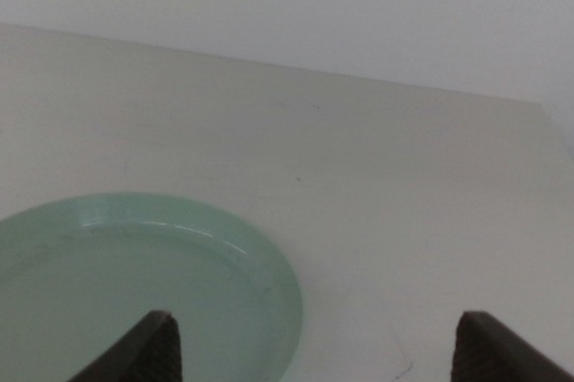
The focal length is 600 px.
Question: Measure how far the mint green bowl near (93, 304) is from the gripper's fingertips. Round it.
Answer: 23cm

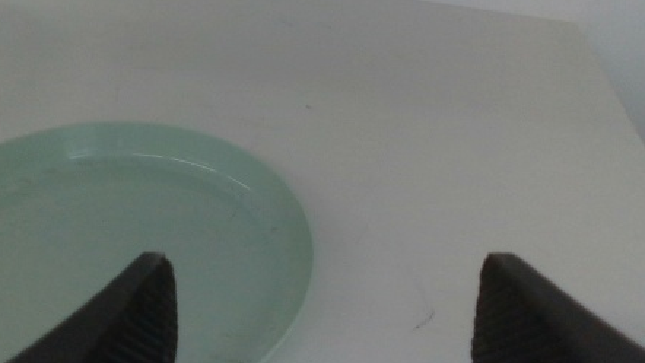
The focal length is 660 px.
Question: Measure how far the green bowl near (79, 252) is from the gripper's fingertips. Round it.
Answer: 23cm

